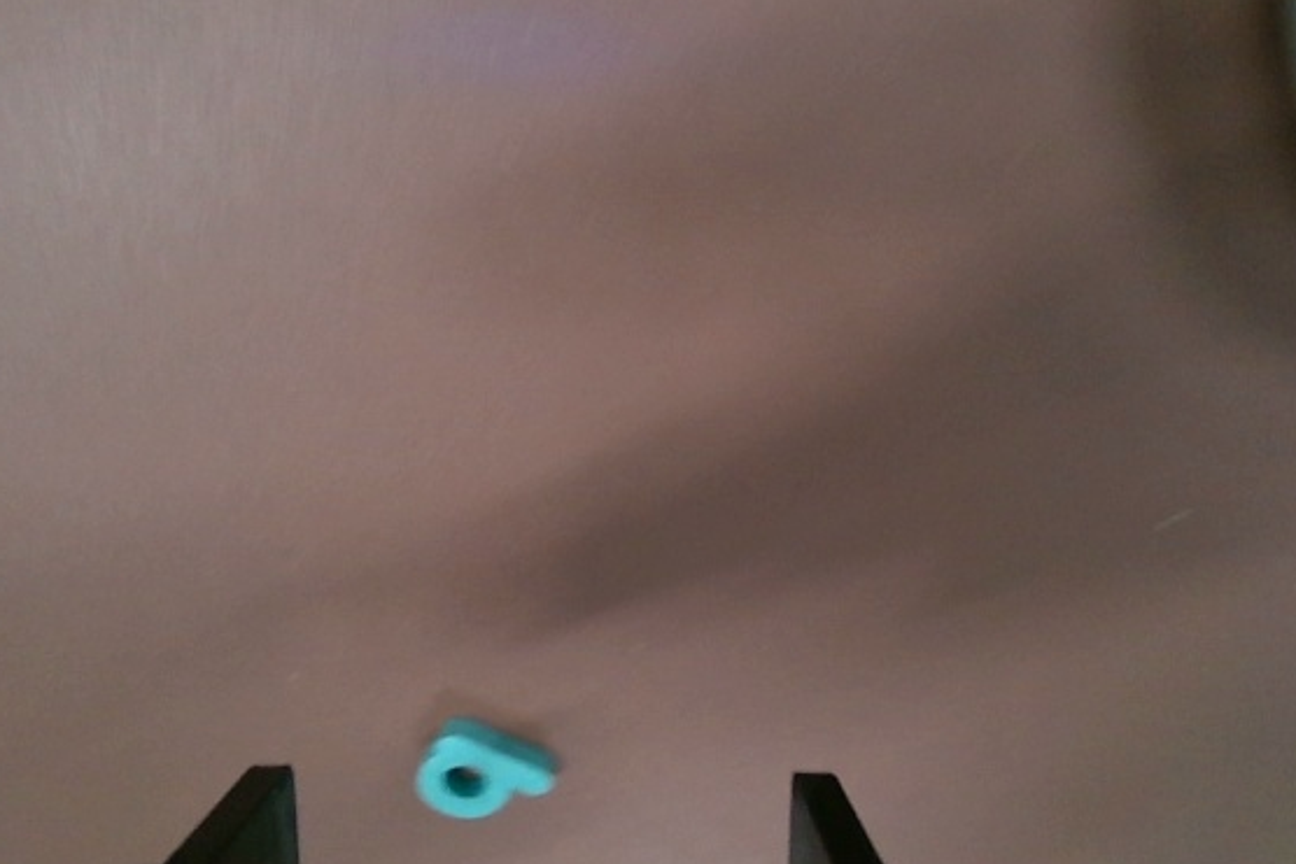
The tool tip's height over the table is 7 cm.
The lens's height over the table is 19 cm.
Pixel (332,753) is 0 cm above the table.
